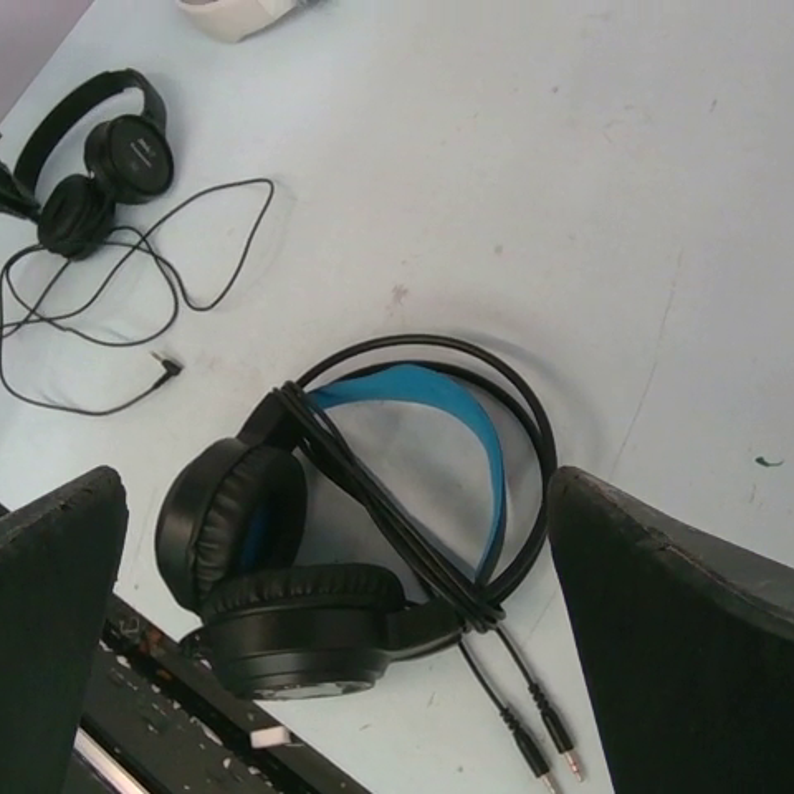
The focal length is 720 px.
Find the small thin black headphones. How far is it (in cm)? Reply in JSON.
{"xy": [128, 156], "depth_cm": 56.0}
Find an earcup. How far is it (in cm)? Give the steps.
Pixel: (353, 586)
Edges: (209, 596), (401, 585)
Apparent span = √((401 − 209)² + (596 − 585)²) = 192 px
Actual span ≈ 9.4 cm
Depth = focal length × actual span ÷ apparent span = 720 × 9.4 ÷ 192 = 35.2 cm
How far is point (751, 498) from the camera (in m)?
0.366
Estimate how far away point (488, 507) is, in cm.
40.8
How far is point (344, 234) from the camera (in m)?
0.518
